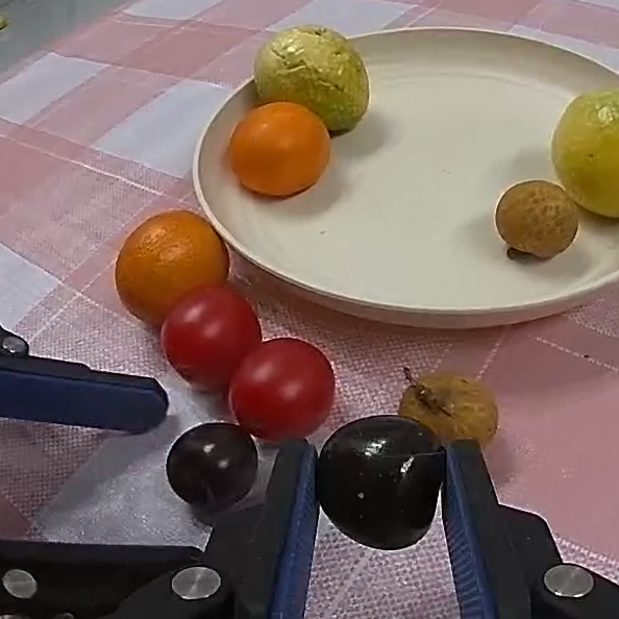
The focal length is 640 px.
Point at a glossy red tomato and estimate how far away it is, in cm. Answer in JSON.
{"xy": [211, 330], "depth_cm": 17.9}
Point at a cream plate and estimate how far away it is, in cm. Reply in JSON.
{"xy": [390, 237], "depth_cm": 23.4}
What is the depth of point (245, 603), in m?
0.081
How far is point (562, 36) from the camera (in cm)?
35.8
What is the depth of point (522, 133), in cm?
27.2
